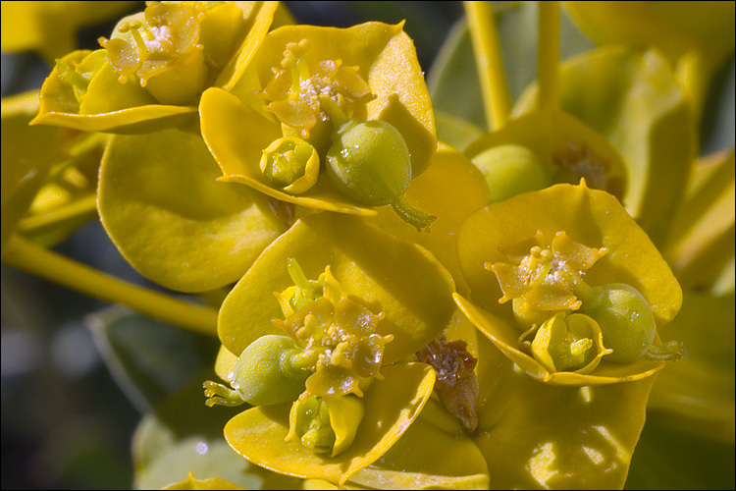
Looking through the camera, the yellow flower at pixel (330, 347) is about 5.7 cm away.
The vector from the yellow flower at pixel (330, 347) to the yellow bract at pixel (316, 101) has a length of 1.1 cm.
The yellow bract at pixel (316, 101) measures 1.1 cm across.
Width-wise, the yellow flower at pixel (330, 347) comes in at 1.2 cm.
